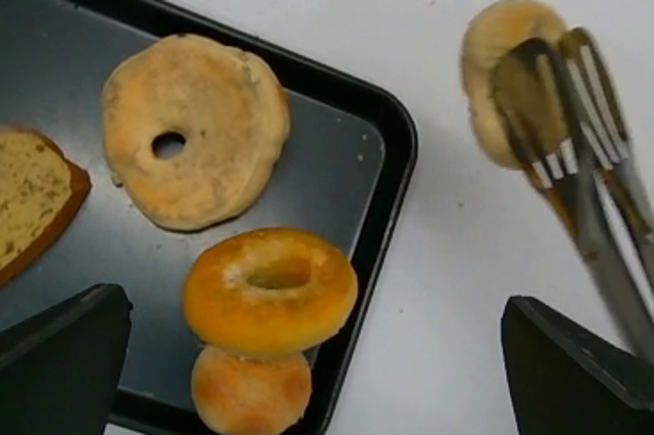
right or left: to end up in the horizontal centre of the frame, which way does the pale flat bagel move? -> Right.
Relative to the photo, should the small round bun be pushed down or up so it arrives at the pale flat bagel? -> Up.
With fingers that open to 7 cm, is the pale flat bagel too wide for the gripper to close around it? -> Yes.
